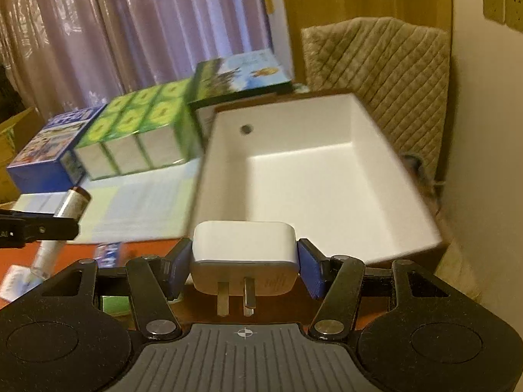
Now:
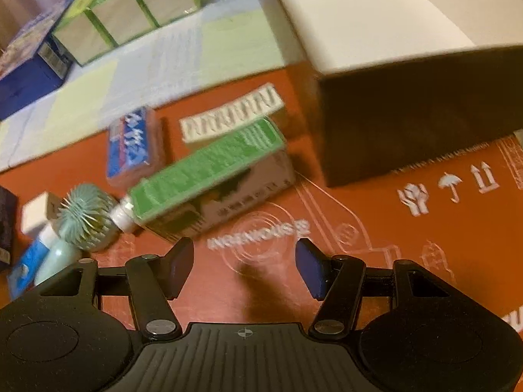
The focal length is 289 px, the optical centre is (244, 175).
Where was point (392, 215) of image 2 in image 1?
hidden
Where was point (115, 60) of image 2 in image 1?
[116, 187]
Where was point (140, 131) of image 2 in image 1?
[114, 258]
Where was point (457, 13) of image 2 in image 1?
[382, 195]
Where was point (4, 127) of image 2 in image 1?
[23, 199]
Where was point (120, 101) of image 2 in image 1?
[110, 227]
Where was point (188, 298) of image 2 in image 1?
hidden
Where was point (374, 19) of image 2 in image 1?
[307, 199]
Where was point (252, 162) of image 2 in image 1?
hidden
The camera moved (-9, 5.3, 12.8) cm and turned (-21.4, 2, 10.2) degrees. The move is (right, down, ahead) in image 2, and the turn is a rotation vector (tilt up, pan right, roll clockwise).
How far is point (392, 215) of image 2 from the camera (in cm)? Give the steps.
Same point in image 1: hidden, so can't triangulate
Depth by eye ~ 19.3 cm
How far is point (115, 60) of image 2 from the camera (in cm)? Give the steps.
Same point in image 1: (116, 187)
Lens distortion: too large to triangulate
Depth by eye ~ 40.7 cm
